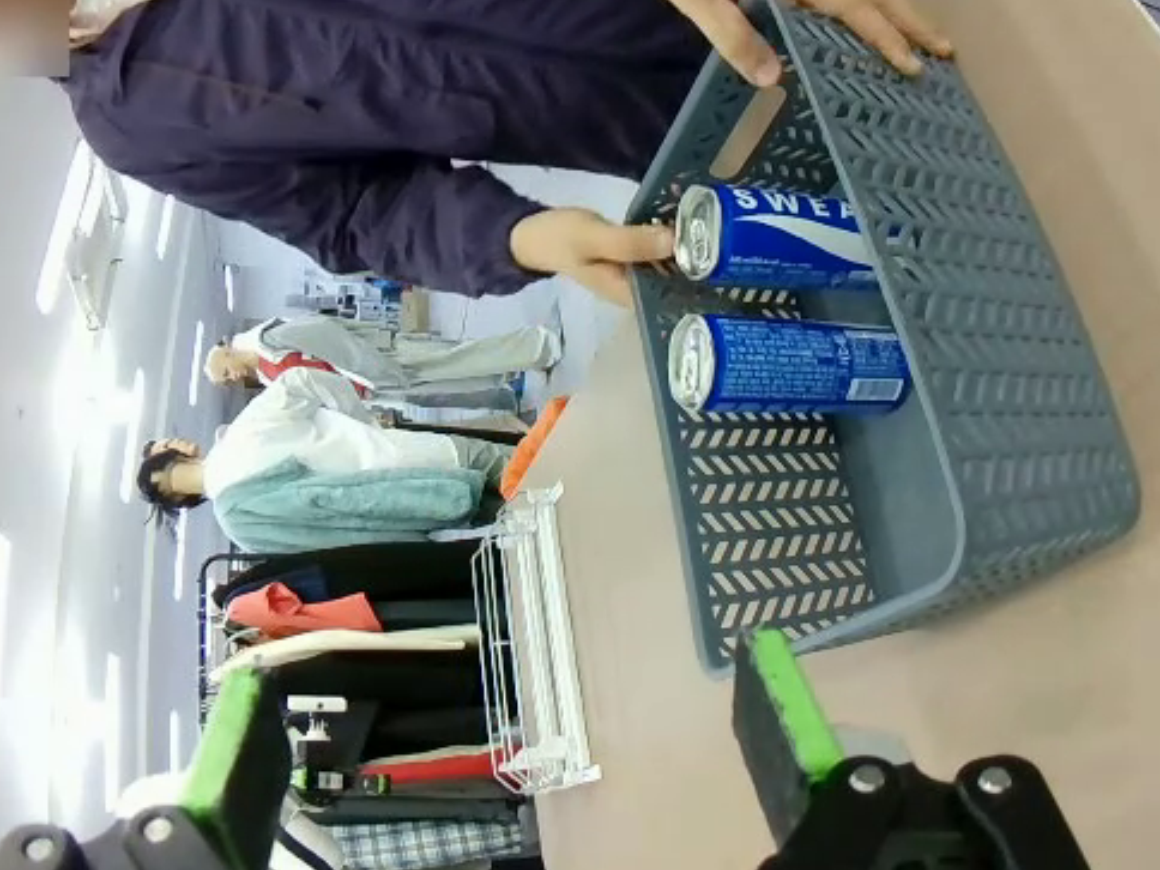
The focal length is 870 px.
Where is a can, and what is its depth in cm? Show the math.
Location: (727, 363)
Opposite edges: (789, 319), (789, 411)
Span in pixels = 411 - 319 = 92 px
True span ≈ 5.4 cm
Distance from the camera = focal length × true span / span in pixels = 870 × 5.4 / 92 = 51.1 cm
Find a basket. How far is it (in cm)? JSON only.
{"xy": [832, 530], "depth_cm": 53.4}
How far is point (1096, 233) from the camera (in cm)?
36.9
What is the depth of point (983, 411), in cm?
33.5
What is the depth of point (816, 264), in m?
0.500
